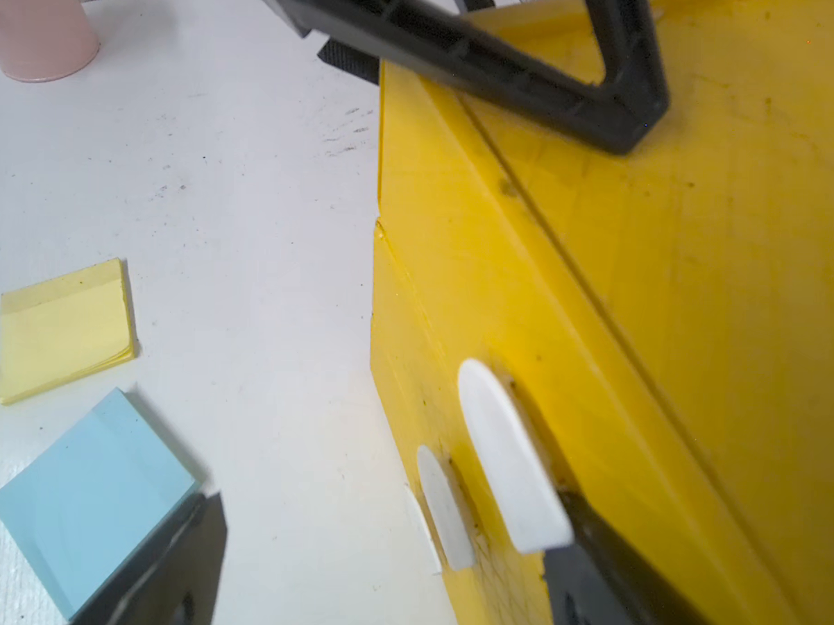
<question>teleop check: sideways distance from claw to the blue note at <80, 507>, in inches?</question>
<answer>6.2 inches left, more or less.</answer>
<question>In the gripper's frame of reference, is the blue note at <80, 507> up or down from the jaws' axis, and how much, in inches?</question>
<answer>The TCP, moving up or down in the gripper's own frame to center on the blue note at <80, 507>, needs to go 5.5 inches down.</answer>
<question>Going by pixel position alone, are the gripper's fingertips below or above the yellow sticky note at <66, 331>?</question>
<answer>The gripper's fingertips appear below the yellow sticky note at <66, 331> in the shot.</answer>
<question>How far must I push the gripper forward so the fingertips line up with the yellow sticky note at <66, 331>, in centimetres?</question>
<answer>Approximately 19.1 centimetres.</answer>
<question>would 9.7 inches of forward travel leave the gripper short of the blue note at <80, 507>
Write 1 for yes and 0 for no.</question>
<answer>0</answer>
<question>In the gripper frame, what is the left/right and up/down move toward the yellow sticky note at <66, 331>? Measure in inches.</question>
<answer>It's 8.1 inches left and 3.7 inches down in the gripper's frame.</answer>
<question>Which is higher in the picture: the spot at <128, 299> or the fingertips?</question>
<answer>The spot at <128, 299> is higher in the picture.</answer>
